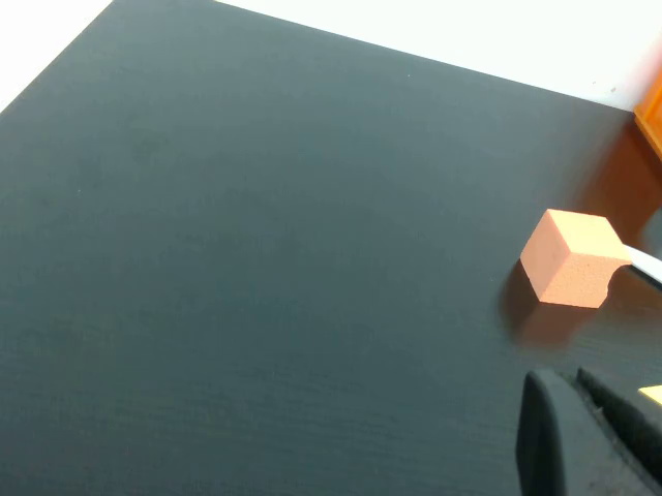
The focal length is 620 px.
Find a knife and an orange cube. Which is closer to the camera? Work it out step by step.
Knife: pixel (647, 265), depth ≈ 39.7 cm
Orange cube: pixel (569, 259), depth ≈ 32.9 cm
Comparison: 32.9 < 39.7
Closer: orange cube
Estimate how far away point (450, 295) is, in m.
0.336
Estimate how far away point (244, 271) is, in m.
0.314
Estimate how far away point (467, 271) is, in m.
0.354
